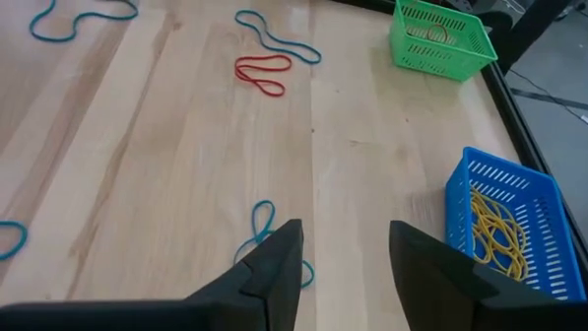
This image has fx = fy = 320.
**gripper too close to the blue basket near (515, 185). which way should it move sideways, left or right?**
left

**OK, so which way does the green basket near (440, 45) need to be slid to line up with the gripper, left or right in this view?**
left

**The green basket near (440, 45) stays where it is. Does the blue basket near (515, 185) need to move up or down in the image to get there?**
up

